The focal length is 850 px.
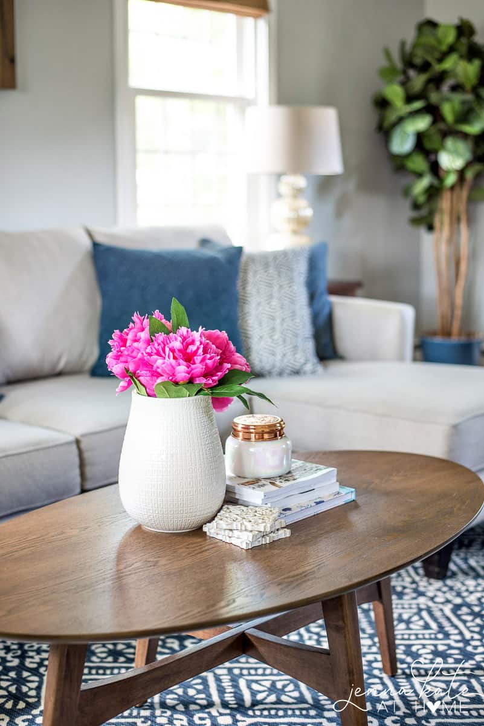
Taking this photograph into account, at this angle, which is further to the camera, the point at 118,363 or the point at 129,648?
the point at 129,648

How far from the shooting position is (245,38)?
419 cm

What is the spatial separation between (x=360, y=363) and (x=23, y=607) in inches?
81.6

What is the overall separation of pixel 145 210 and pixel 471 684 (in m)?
2.73

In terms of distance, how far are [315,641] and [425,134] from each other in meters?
3.17

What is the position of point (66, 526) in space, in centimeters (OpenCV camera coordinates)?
(-30, 28, 146)

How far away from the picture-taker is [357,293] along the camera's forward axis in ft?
15.8

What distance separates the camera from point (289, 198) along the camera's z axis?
396 centimetres

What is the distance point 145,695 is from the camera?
135 cm

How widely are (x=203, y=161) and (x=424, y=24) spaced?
56.9 inches

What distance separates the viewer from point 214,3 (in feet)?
12.8

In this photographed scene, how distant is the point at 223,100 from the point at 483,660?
3.04m

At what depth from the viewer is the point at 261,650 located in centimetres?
149

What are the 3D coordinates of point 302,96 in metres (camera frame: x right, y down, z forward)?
(0.31, -1.37, 4.41)

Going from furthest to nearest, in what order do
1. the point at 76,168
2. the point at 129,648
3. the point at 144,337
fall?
the point at 76,168, the point at 129,648, the point at 144,337

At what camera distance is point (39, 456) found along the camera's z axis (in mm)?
2082

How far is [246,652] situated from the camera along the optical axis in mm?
1494

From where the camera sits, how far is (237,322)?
280 cm

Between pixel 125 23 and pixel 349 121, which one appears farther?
pixel 349 121

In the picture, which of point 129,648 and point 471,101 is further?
point 471,101

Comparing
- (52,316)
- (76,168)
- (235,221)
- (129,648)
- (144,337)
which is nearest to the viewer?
(144,337)

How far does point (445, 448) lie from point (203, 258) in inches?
41.1

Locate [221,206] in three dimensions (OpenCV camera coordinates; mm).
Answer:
(-102, -775, 4242)
